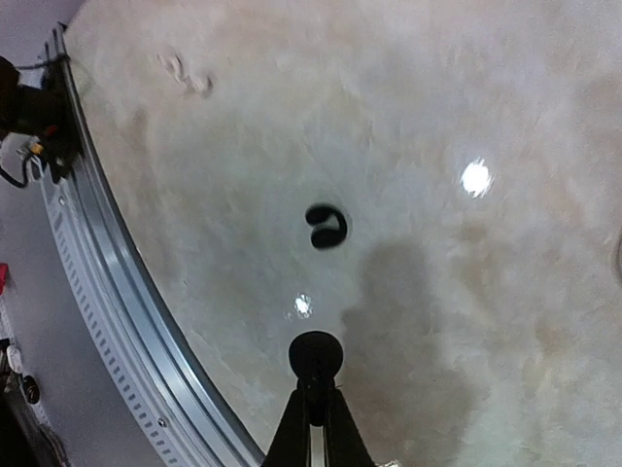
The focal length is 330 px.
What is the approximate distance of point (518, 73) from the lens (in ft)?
0.507

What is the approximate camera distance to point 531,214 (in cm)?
15.7

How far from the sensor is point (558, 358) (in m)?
0.148

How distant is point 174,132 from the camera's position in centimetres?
24.8

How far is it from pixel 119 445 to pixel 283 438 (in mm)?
395

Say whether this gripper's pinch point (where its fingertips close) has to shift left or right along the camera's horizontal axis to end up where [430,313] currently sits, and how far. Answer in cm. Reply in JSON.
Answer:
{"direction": "right", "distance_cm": 6.6}

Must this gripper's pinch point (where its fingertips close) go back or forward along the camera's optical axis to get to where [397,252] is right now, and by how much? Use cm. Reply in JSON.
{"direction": "forward", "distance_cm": 9.2}

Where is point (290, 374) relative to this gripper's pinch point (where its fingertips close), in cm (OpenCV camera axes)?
(-1.6, 4.4, 11.9)

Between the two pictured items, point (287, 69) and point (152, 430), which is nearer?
point (287, 69)

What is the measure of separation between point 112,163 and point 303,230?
21.6 centimetres

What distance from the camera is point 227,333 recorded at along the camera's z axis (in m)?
0.230

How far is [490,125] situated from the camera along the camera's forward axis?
6.44 inches

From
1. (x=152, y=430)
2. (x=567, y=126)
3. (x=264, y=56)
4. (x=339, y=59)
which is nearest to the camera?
(x=567, y=126)

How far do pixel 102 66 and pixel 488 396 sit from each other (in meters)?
0.474

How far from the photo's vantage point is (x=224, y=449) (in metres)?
0.237

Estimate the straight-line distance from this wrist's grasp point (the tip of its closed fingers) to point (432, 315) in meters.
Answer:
0.109

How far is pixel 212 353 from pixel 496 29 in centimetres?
30.1

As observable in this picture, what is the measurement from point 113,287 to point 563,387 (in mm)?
375

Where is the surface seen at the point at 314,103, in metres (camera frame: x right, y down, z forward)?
(0.001, -0.082, 0.203)

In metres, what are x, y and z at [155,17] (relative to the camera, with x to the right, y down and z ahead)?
(-0.162, -0.220, 0.266)

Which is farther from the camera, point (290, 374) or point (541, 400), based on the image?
point (290, 374)

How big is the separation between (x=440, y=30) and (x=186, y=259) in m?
0.242

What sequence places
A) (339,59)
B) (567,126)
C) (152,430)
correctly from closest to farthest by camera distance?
(567,126) → (339,59) → (152,430)

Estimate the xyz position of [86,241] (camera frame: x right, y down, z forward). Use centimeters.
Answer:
(-24.3, 1.0, 30.1)

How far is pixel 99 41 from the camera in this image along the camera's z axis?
1.004 feet

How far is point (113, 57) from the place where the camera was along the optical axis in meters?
0.290

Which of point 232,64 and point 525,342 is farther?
point 232,64
